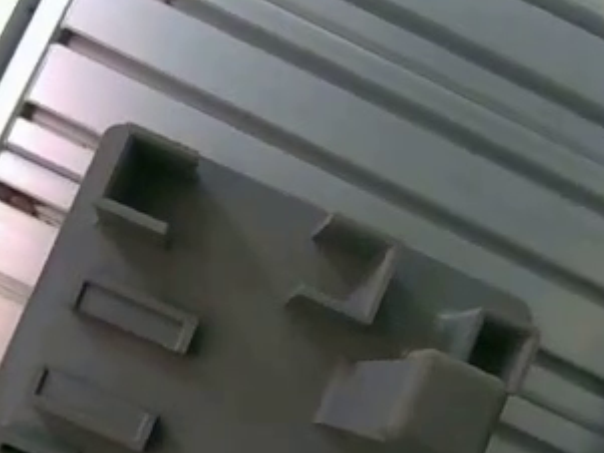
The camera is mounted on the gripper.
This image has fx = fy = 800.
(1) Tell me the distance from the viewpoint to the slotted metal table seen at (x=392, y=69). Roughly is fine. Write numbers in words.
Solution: forty centimetres
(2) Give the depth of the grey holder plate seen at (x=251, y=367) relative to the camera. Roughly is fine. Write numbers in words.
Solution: thirty-six centimetres
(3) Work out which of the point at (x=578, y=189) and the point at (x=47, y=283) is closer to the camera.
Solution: the point at (x=47, y=283)
